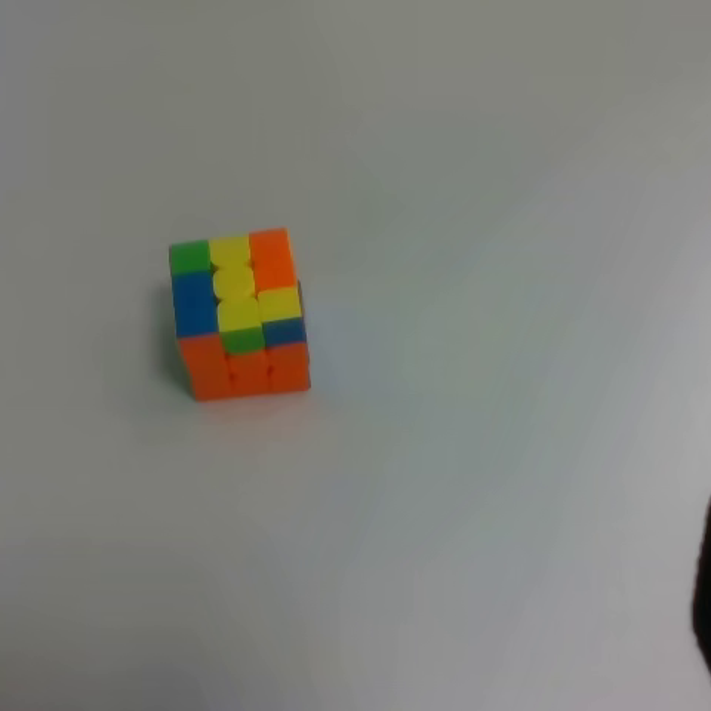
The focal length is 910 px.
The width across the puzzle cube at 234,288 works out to 56 millimetres.
